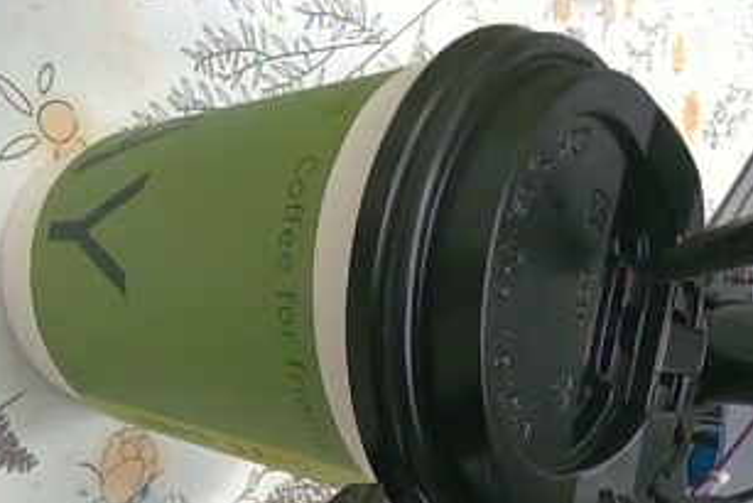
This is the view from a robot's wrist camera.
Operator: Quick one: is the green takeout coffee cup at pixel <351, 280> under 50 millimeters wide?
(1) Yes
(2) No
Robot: 2
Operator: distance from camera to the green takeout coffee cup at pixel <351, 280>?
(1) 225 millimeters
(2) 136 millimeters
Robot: 2
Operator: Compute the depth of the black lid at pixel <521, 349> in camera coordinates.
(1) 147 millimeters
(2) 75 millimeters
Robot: 1
